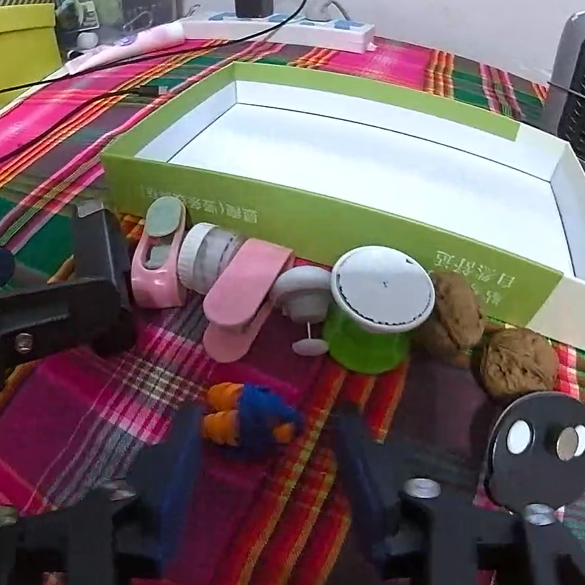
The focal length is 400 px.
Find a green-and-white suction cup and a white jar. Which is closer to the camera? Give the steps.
Green-and-white suction cup: at (379, 304), depth ≈ 11.8 cm
White jar: at (209, 255), depth ≈ 14.3 cm
Comparison: 11.8 < 14.3
Closer: green-and-white suction cup
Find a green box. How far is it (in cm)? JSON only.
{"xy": [333, 213], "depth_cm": 14.5}
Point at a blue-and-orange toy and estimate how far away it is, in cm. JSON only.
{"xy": [255, 419], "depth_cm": 11.0}
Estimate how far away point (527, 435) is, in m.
0.101
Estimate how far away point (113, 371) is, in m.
0.140
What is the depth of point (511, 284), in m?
0.133
